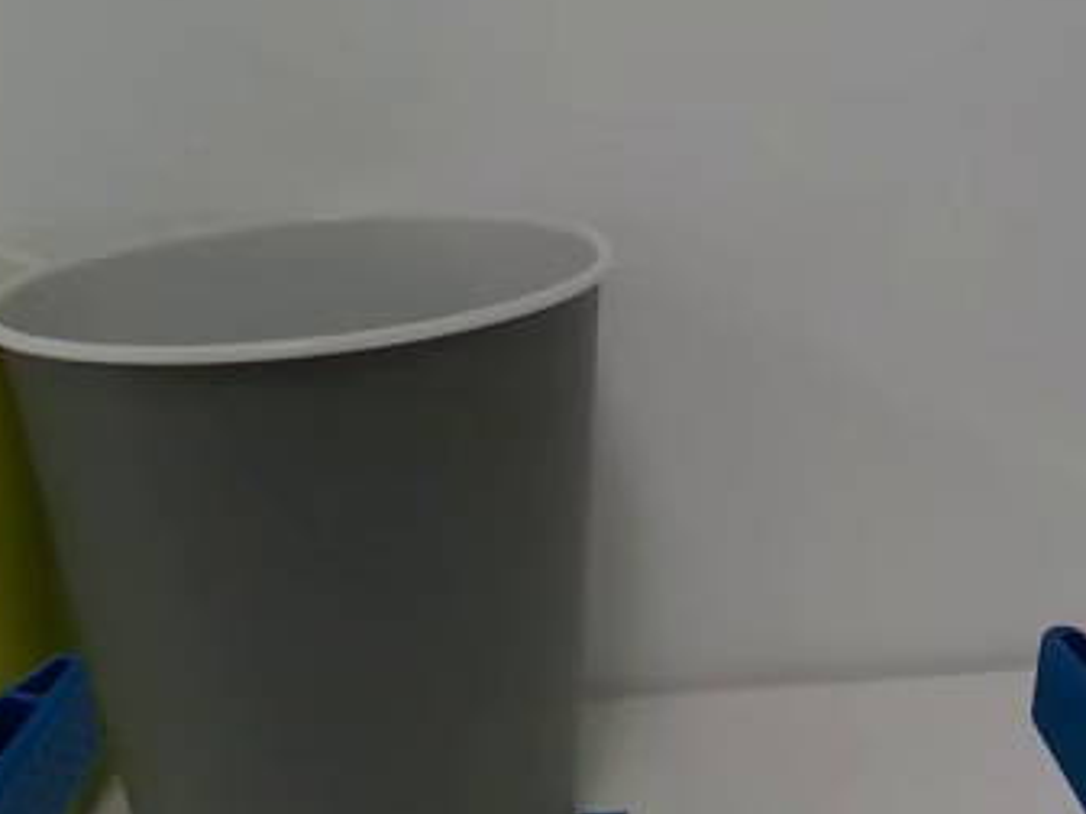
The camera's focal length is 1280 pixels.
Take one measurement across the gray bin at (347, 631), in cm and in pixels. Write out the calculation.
Actual size ≈ 16.5 cm
Opposite edges: (72, 612), (583, 612)
Apparent size = 583 - 72 = 511 px
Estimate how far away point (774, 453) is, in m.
0.557
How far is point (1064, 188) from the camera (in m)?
0.522
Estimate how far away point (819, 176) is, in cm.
52.1
